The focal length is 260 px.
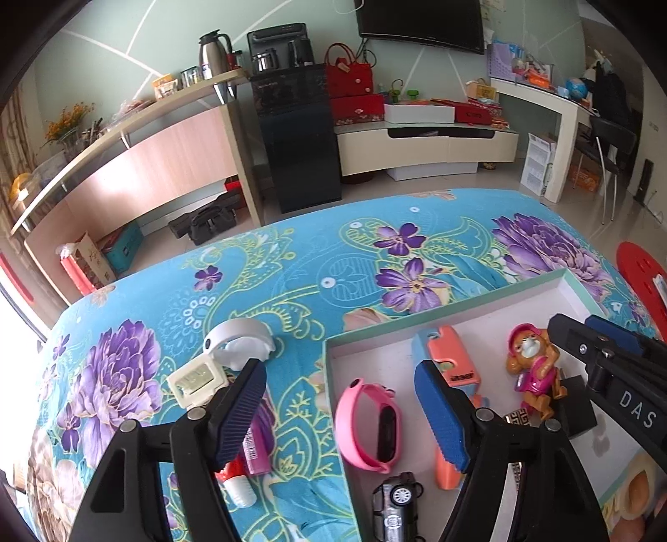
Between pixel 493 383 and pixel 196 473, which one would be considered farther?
pixel 493 383

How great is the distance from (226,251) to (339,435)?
28.1 centimetres

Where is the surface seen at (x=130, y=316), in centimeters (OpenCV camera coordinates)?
(-29.7, 3.2, 27.5)

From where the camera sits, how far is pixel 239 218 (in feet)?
3.951

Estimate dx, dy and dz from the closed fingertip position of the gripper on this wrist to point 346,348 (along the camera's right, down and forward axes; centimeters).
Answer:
(0.7, 1.1, 7.9)

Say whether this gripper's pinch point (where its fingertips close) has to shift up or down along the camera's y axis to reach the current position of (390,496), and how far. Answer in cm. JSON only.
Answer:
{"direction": "down", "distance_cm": 8.5}

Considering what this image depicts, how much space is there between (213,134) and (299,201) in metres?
0.576

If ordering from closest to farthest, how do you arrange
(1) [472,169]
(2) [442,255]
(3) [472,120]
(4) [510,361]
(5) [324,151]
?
(4) [510,361] < (2) [442,255] < (5) [324,151] < (3) [472,120] < (1) [472,169]

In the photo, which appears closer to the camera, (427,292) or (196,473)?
(196,473)

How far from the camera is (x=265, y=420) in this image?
7.39 inches

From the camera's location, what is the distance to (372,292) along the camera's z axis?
0.855 ft

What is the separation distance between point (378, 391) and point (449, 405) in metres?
0.097

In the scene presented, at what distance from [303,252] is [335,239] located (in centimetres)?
4.4

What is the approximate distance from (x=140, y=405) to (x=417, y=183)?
1.529m

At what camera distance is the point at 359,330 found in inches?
7.83

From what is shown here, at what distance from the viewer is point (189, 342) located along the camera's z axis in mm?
240

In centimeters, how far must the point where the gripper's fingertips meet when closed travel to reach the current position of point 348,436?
5.2

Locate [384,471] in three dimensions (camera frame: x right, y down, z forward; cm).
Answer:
(3.0, 11.5, 13.5)

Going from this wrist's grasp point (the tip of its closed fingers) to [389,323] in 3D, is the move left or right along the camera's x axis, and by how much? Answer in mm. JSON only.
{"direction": "right", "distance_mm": 41}

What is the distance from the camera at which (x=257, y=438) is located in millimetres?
170

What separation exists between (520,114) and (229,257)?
2.361m

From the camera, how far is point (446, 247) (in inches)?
11.45

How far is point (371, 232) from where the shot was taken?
0.320 meters

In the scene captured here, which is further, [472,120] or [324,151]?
[472,120]

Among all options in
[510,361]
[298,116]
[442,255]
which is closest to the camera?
[510,361]

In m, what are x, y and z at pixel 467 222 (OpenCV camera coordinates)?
(0.182, -0.102, 0.318)

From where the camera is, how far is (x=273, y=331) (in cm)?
24.5
